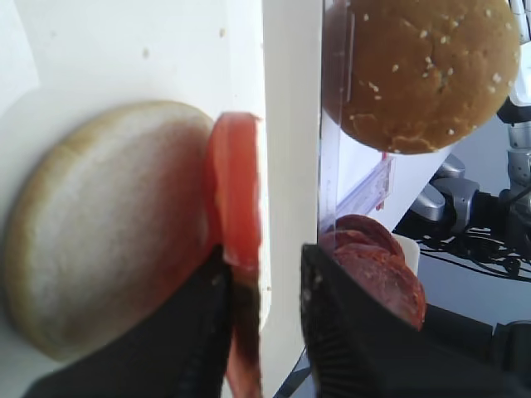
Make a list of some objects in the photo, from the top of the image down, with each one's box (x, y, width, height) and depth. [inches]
1. sesame burger bun: [323, 0, 196, 153]; 6.8 in
2. white cutting board: [0, 0, 274, 398]; 4.1 in
3. clear plastic container: [319, 0, 73, 234]; 12.1 in
4. sesame burger bun: [5, 102, 207, 259]; 4.5 in

